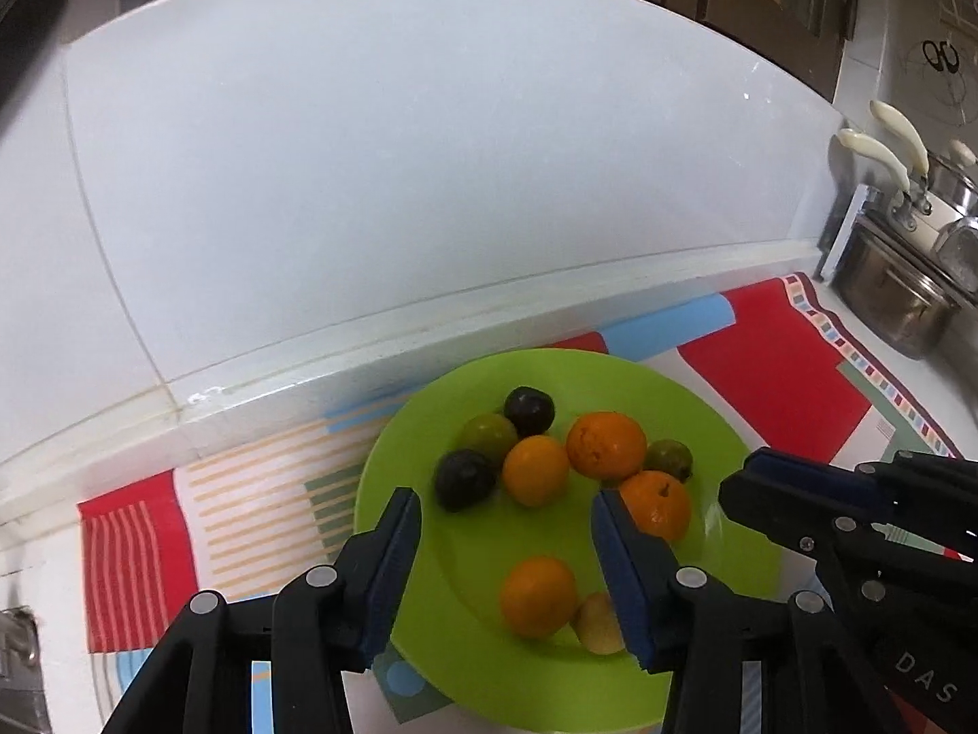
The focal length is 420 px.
is the orange @ <534, 470> thinner than 0.02 m across
True or false? false
Tell which is farther away: the green plate @ <735, 575> or the small brownish fruit @ <597, 623>. green plate
